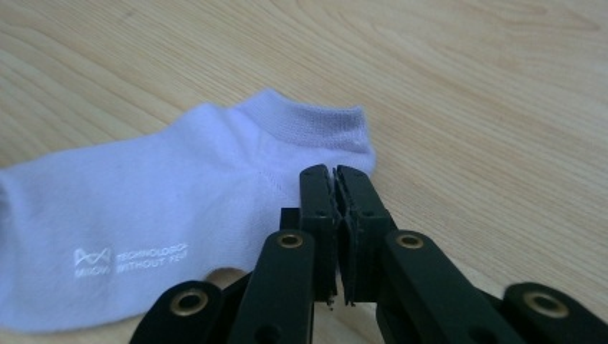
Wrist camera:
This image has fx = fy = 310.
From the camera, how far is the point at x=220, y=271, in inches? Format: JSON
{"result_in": 3.8}

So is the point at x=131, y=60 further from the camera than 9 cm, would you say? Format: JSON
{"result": true}

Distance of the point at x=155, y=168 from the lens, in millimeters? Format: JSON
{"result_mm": 128}

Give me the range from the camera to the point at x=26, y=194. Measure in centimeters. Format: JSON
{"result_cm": 11.7}

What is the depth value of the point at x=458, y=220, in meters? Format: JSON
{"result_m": 0.118}

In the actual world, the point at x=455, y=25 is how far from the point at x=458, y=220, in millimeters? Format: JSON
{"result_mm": 113}

